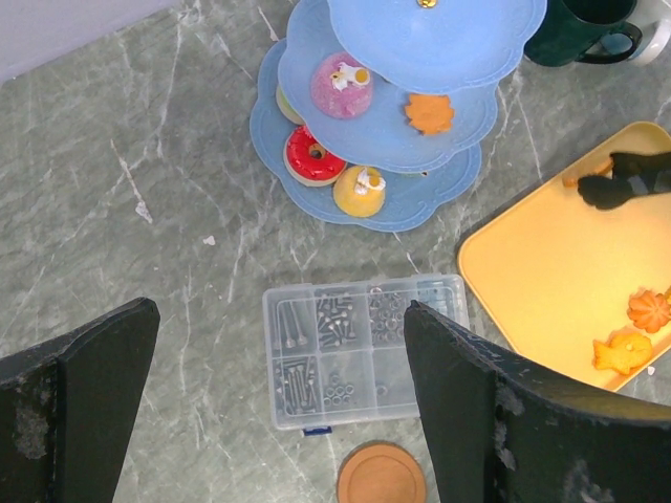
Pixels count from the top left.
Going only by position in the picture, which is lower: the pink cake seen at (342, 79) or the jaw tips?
In the picture, the jaw tips appear lower than the pink cake seen at (342, 79).
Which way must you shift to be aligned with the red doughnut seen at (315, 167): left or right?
right
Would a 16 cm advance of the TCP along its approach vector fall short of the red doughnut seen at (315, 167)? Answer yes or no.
yes
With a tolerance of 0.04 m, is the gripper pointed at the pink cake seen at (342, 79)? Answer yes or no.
no
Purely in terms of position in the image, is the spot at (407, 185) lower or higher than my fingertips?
The spot at (407, 185) is higher in the image.
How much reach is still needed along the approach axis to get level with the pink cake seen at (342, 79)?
270 mm more.
